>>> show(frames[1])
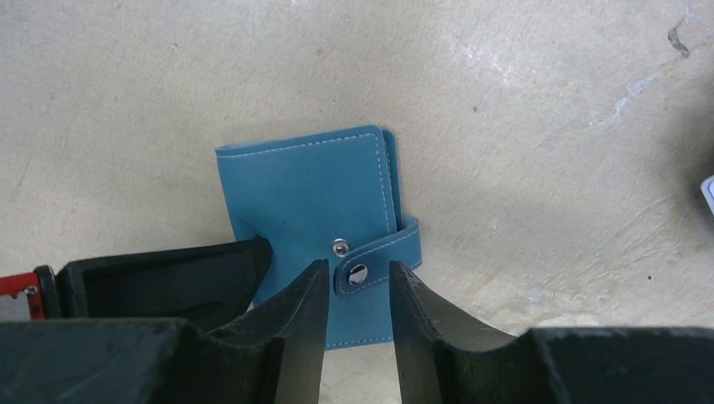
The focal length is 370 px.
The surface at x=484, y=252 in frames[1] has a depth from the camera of 17.8 cm.
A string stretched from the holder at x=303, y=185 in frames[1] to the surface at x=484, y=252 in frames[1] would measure 9.3 cm.
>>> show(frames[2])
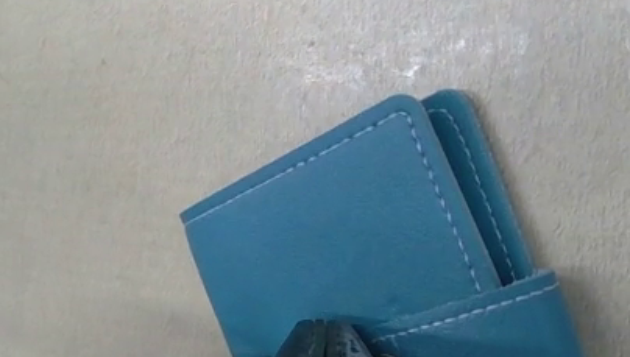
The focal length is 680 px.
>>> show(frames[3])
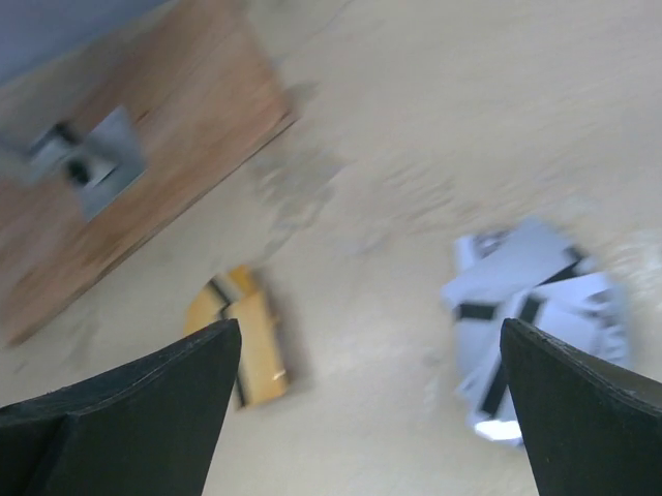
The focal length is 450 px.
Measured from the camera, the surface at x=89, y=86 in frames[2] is 20.1 cm away.
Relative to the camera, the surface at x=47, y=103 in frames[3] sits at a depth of 60.7 cm.
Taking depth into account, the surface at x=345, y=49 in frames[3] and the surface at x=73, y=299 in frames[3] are 40.0 cm apart.
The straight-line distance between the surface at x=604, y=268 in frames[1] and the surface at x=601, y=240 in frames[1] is 1.6 cm.
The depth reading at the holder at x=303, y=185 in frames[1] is 16.0 cm.
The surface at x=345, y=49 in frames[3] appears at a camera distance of 42.1 cm.
